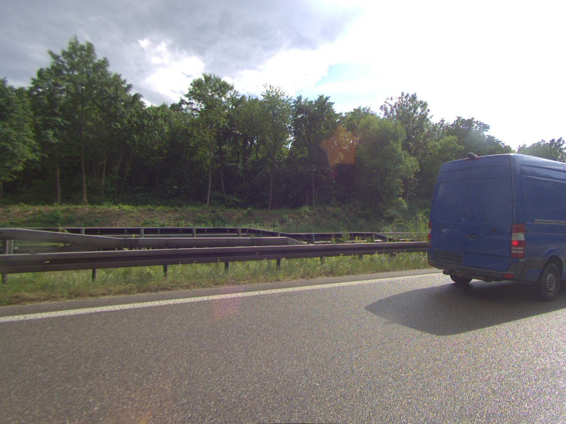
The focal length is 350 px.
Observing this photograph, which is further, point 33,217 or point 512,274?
point 33,217

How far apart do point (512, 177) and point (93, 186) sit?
45.4 m

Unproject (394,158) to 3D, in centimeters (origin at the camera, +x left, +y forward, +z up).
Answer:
(-1399, 4278, 636)

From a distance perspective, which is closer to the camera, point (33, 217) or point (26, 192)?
point (33, 217)

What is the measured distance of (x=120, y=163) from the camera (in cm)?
5452

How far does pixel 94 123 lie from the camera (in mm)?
42784

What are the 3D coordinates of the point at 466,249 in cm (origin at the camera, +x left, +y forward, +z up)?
(-310, 572, -62)

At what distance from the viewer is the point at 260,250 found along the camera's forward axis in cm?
821

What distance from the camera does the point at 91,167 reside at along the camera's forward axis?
49976mm

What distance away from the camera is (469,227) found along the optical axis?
568cm

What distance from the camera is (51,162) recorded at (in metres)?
41.9

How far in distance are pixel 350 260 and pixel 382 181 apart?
129ft

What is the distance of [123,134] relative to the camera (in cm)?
4393

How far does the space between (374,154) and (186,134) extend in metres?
26.8

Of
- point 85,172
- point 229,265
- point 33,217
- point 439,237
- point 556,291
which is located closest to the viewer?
point 439,237

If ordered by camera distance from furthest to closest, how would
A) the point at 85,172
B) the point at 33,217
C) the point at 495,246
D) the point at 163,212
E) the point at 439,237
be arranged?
the point at 85,172
the point at 163,212
the point at 33,217
the point at 439,237
the point at 495,246

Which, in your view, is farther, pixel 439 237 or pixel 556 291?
pixel 556 291

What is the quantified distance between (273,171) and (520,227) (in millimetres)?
43623

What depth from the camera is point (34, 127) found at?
36329mm

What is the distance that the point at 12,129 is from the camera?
101 feet

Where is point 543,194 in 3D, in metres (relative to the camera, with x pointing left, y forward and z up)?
(-4.86, 6.27, 0.32)

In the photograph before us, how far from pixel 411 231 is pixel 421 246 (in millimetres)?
355

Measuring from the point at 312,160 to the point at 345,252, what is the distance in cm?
3943
